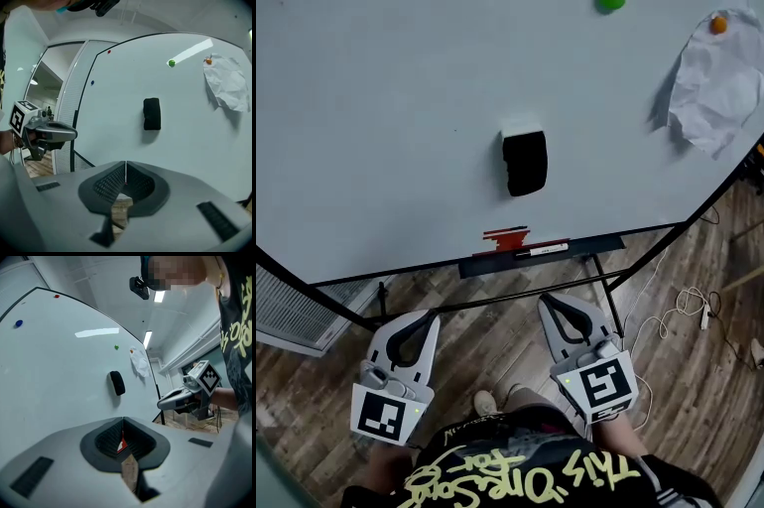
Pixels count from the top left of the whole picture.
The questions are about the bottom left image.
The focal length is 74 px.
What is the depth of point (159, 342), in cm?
288.9
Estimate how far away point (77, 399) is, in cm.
21.8
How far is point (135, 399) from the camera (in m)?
0.443
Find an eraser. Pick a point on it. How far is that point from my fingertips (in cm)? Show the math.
Where the fingertips would meet: at (126, 415), depth ~ 11.0 cm
Eraser: at (118, 383), depth ~ 31.8 cm
Ahead = object depth - fingertip depth = 31.8 - 11.0 = 20.8 cm
Right of the fingertips ~ -2.0 cm
Down from the fingertips ~ -4.6 cm
Straight-line distance = sqrt(ahead**2 + right**2 + down**2) = sqrt(20.8**2 + (-2.0)**2 + (-4.6)**2) = 21.4 cm
